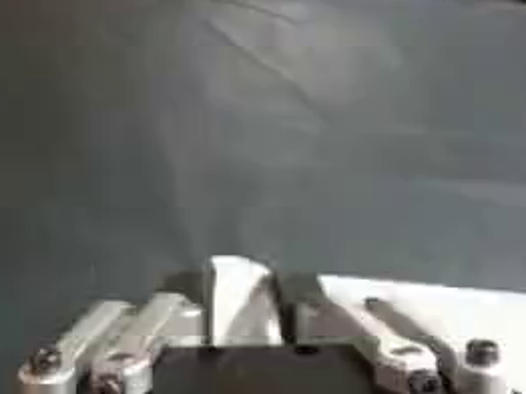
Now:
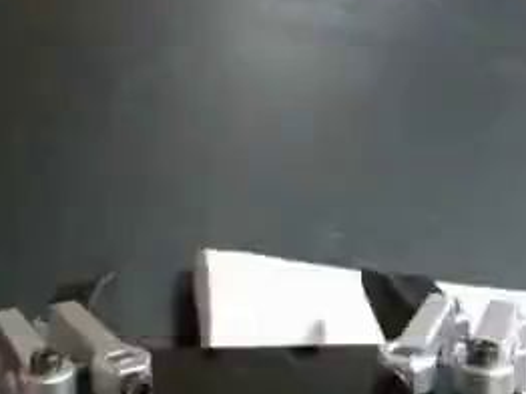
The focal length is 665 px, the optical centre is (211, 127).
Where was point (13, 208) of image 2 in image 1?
out of view
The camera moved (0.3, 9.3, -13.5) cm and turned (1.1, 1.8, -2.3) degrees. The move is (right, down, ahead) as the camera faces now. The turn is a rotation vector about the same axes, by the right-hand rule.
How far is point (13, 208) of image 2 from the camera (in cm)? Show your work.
In image 1: out of view, so can't triangulate
Estimated depth ≈ 26.5 cm
